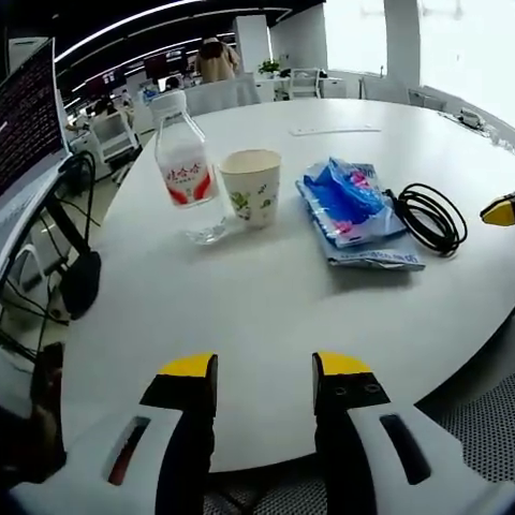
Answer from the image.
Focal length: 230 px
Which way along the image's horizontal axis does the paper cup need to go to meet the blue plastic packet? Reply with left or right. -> right
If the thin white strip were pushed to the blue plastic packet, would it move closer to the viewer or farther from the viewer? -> closer
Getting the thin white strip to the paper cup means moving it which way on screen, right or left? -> left
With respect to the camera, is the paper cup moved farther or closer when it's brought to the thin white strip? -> farther
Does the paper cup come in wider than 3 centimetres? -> yes
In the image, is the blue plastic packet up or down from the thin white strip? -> down
